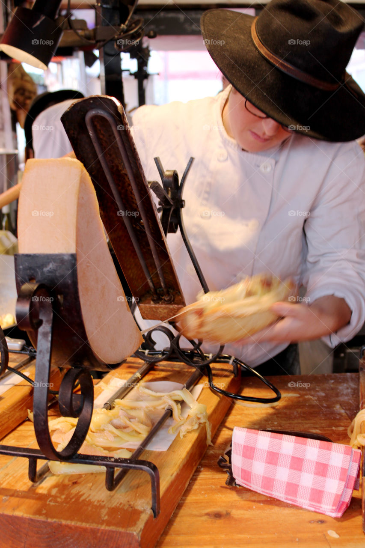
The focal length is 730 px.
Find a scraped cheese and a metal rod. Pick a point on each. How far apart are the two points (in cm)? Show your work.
Scraped cheese: at (80, 235), depth ≈ 95.5 cm
Metal rod: at (116, 194), depth ≈ 104.0 cm
Difference in the image plane ≈ 7.4 cm
Depth difference = 104.0 − 95.5 = 8.5 cm
Total distance = √(difference in the image plane² + depth difference²) = √(7.4² + 8.5²) = 11.3 cm
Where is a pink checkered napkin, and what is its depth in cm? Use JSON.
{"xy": [296, 469], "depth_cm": 103.7}
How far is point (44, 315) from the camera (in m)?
0.939
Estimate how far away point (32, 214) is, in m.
0.944
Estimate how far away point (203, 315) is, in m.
1.102
